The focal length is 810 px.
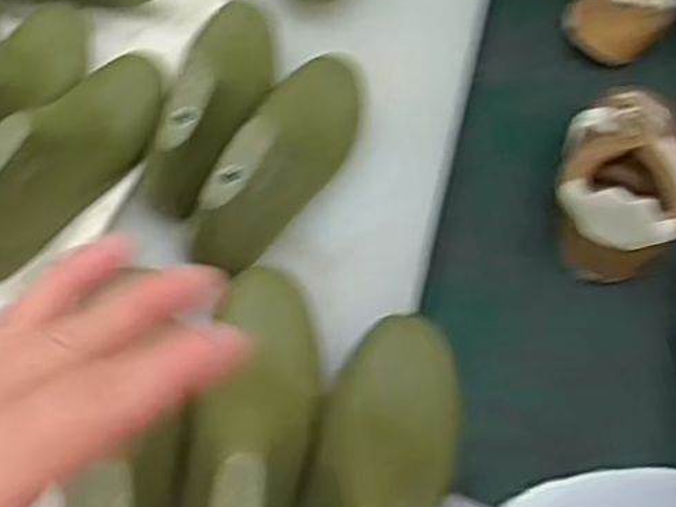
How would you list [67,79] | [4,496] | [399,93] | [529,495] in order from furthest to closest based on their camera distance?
[399,93] → [67,79] → [529,495] → [4,496]

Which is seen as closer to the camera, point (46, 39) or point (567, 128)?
point (46, 39)

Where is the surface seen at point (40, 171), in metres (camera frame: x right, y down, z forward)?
(-0.208, -0.057, 0.542)

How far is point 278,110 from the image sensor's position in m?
0.580

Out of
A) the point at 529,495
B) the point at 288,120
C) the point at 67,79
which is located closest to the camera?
the point at 529,495

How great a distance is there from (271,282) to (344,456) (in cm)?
13.1

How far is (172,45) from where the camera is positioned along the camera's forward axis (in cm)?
75.9

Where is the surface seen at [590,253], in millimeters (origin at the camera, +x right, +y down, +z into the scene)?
(196, -3, 715)

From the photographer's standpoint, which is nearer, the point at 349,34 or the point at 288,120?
the point at 288,120

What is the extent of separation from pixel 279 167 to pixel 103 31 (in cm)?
26.4

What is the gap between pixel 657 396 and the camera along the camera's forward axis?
2.206ft

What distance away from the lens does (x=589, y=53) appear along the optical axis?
2.916 ft

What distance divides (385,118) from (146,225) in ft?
0.817

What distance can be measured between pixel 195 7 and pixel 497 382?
43.7 cm

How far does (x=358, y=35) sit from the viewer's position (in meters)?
0.820

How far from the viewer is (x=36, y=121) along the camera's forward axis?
53.2 cm

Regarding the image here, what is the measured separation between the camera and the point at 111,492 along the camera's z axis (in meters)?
0.404

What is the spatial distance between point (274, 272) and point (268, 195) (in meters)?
0.065

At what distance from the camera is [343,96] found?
642mm

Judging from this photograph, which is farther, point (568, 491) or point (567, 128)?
point (567, 128)

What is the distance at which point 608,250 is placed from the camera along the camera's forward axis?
70.7 cm

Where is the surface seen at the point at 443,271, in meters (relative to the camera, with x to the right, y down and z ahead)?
(0.079, 0.013, 0.688)

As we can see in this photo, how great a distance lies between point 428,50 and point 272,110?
27.8 cm
